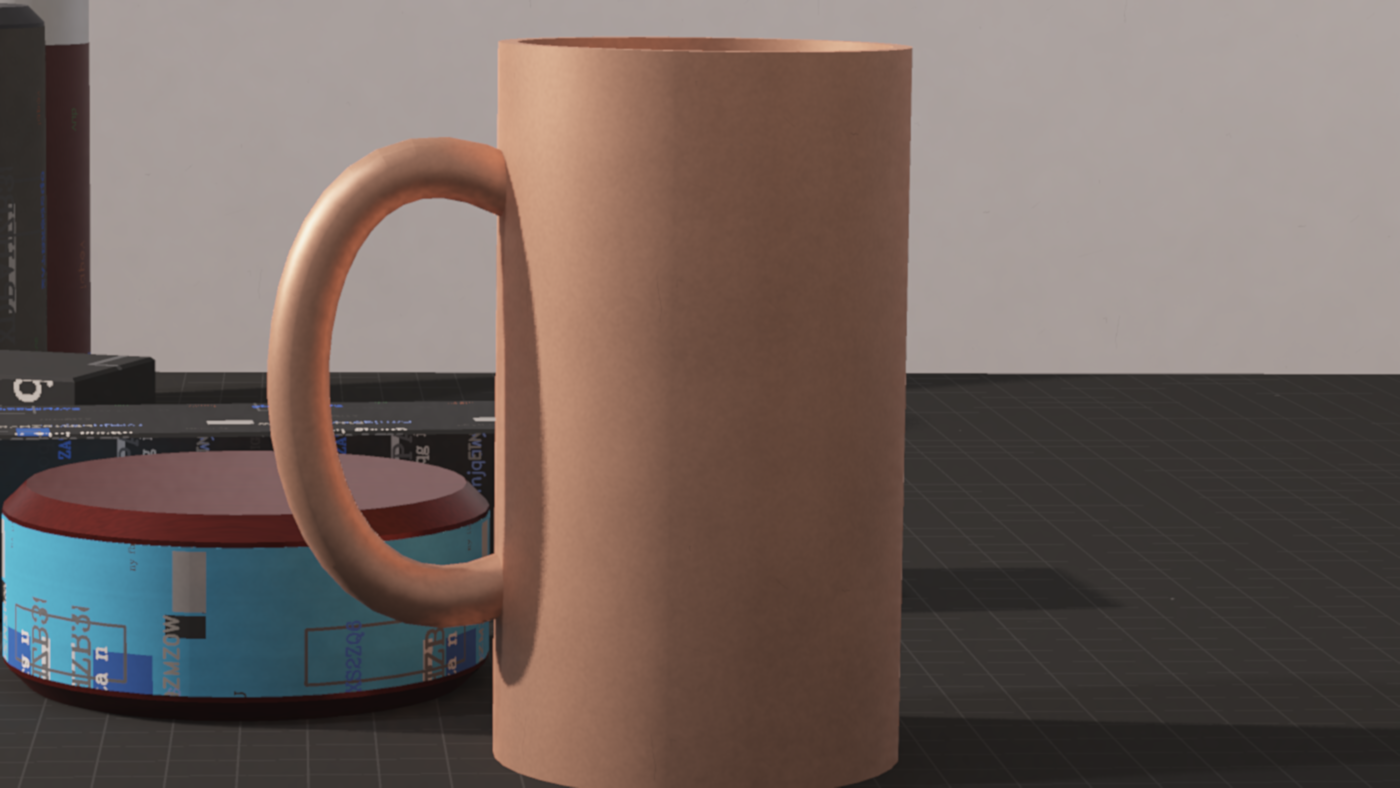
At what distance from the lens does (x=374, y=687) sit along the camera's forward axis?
662 mm

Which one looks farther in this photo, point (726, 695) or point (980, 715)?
point (980, 715)

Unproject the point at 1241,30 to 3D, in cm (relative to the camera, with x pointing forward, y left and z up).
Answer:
(301.5, -41.5, 27.8)

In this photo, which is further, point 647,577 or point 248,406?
point 248,406

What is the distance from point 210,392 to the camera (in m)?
1.099

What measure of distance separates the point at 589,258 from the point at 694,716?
0.072 metres

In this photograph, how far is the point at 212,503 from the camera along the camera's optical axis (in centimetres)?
66.6

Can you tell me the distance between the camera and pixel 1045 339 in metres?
3.103

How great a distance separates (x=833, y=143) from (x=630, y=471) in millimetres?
59

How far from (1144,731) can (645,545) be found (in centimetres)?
10.6

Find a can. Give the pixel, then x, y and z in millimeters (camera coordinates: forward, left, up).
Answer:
(224, 589), at (652, 79, -32)

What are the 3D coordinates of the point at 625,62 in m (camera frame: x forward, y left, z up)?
(0.596, 0.011, 0.050)

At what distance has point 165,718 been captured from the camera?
660 millimetres

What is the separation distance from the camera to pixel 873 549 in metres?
0.618

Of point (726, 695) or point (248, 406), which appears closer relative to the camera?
point (726, 695)

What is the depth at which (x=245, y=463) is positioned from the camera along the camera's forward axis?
2.343ft

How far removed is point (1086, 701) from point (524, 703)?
11.5cm

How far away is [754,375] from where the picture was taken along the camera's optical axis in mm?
600
